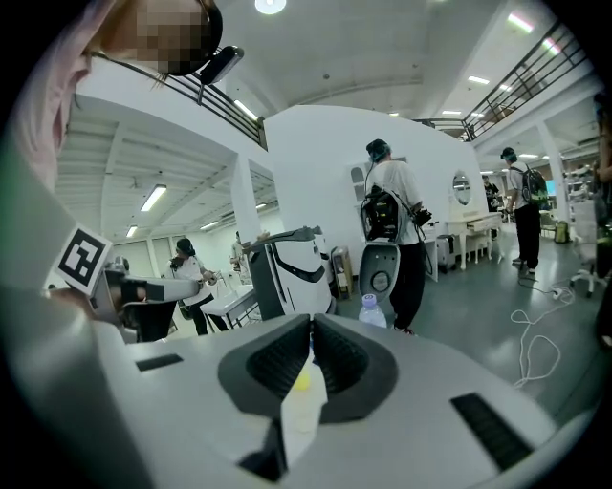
Ranking pixel (208, 218) and pixel (268, 125) by depth, the farther comes out as pixel (208, 218).
Ranking pixel (345, 180) and pixel (413, 191) by depth, the farther comes out as pixel (345, 180).
Ranking pixel (188, 314) and pixel (429, 283) by depth, the farther comes out as pixel (429, 283).
Seen from the camera, pixel (393, 147) lies at a depth of 1.91 m.
